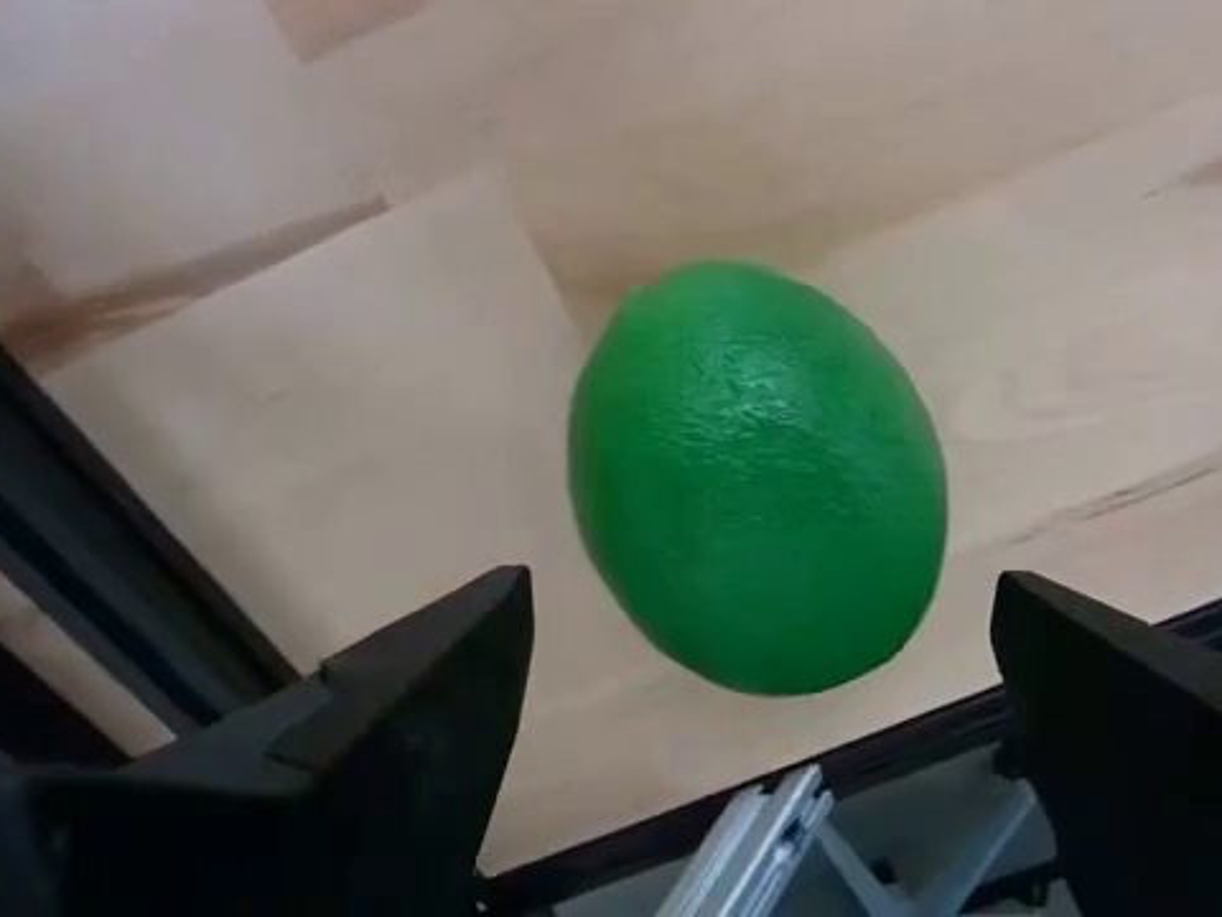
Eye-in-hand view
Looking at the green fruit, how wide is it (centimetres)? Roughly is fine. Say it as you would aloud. Seven centimetres.
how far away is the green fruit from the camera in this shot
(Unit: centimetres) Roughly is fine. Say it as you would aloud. Thirteen centimetres.
